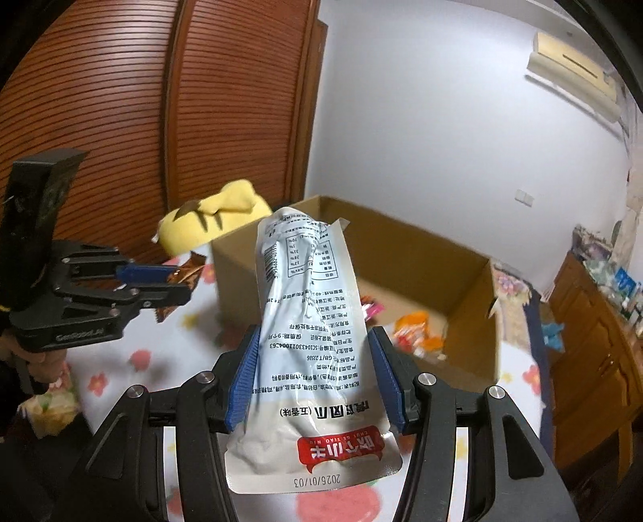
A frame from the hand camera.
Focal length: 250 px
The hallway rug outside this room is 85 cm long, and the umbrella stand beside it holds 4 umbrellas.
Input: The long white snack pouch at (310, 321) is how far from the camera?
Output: Approximately 4.3 inches.
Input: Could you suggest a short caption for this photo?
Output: Gripper holding a white snack pouch
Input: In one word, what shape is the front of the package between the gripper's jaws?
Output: Rectangular
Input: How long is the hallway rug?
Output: 85 cm
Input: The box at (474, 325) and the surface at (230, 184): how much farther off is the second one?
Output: I'd say 20.0 inches.
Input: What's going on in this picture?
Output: A black gripper with blue pads holds a white packet in front of an open cardboard box on a flowery cloth, with a yellow plush toy and wooden furniture in the room behind.
